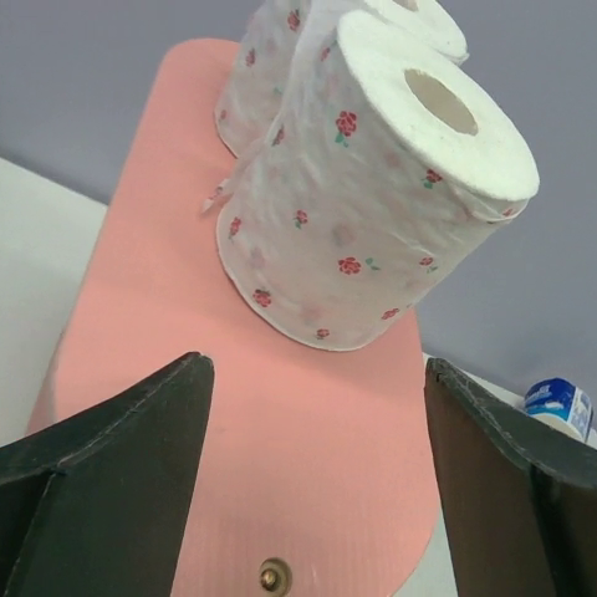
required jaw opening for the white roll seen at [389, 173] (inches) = 3.8
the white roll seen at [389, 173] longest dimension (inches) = 5.8
